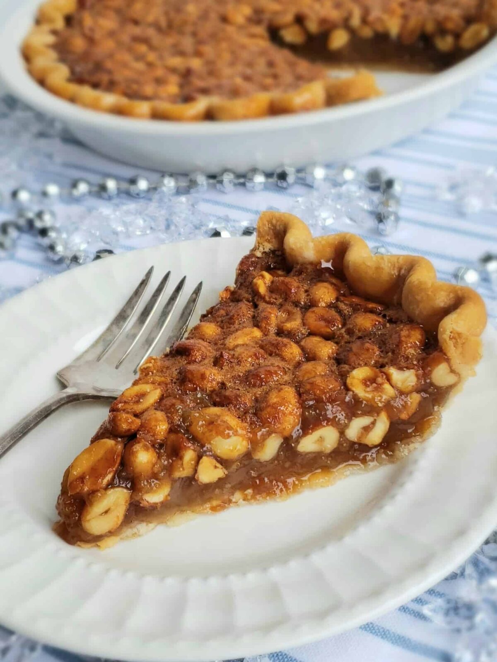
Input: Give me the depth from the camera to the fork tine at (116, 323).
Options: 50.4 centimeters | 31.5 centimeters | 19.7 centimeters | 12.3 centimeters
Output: 31.5 centimeters
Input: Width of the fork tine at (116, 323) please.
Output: 0.4 centimeters.
